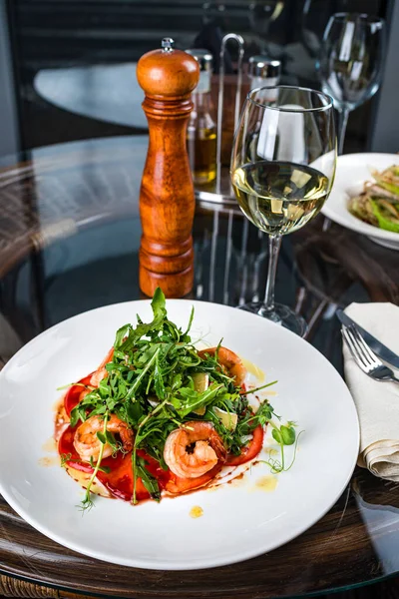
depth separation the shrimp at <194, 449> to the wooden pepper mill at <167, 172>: 20.4 cm
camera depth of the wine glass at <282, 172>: 96.8 cm
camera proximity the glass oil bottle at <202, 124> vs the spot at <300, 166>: the spot at <300, 166>
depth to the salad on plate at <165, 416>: 79.3 cm
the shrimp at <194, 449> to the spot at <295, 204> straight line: 27.2 cm
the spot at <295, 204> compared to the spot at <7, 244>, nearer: the spot at <295, 204>
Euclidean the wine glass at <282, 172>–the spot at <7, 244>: 31.1 cm
